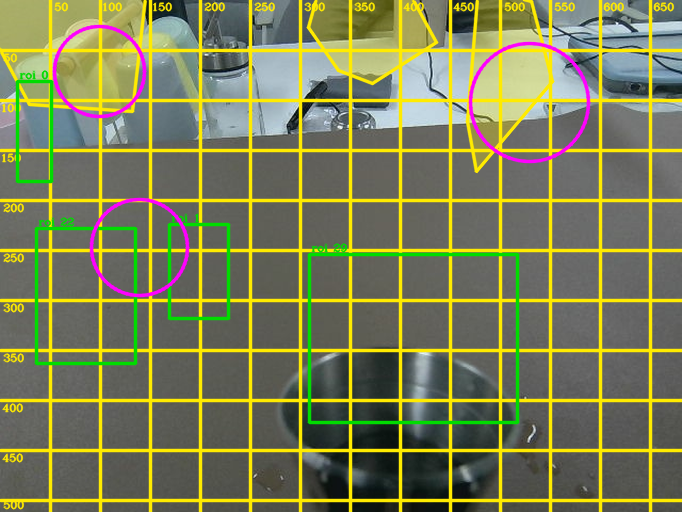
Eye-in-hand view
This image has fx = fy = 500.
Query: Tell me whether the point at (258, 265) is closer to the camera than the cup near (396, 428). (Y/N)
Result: N
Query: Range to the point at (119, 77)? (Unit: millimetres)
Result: 485
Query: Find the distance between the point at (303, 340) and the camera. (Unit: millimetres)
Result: 267
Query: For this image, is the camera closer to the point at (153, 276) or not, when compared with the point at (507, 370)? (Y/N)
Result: N
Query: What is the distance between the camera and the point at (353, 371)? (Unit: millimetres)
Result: 236
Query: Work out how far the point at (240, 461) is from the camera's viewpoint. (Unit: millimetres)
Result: 214
